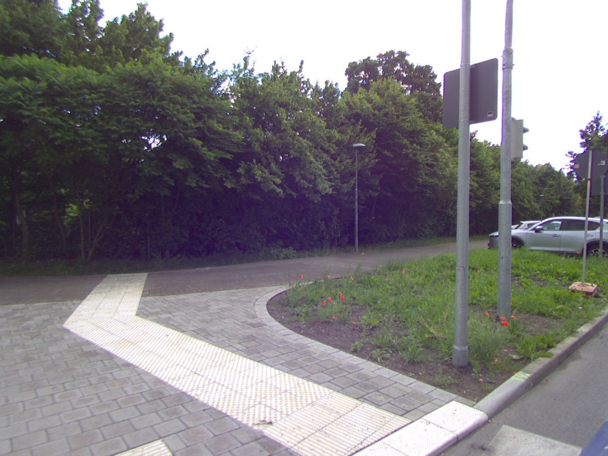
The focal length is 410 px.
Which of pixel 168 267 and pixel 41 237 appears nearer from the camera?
pixel 168 267

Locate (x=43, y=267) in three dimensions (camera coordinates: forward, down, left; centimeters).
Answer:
(1014, 97, 659)

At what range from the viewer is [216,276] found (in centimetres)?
905

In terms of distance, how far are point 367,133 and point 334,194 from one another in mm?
3107

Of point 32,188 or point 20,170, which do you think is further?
point 20,170

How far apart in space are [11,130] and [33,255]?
447cm

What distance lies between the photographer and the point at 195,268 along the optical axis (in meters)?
10.4

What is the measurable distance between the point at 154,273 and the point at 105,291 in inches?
84.3

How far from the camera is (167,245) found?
39.7 ft

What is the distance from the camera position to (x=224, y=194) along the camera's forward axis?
41.8 ft

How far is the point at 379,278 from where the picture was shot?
336 inches

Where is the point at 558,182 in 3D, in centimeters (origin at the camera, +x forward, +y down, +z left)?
(4583, -497, -2844)

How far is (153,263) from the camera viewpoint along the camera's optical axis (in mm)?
10497

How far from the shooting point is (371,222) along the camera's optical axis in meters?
20.0

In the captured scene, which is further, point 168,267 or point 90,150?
point 168,267

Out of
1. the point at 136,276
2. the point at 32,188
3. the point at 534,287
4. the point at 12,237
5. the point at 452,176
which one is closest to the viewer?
the point at 534,287

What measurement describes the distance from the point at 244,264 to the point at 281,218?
4.67m

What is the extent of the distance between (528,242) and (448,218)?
10492 mm

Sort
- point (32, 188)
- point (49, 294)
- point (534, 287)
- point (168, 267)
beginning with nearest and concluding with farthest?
1. point (49, 294)
2. point (534, 287)
3. point (168, 267)
4. point (32, 188)

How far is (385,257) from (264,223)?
13.9 feet

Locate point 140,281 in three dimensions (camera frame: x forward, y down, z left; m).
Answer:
(8.46, 1.08, 3.42)

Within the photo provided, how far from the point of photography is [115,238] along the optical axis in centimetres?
1217

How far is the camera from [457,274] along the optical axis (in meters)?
9.75
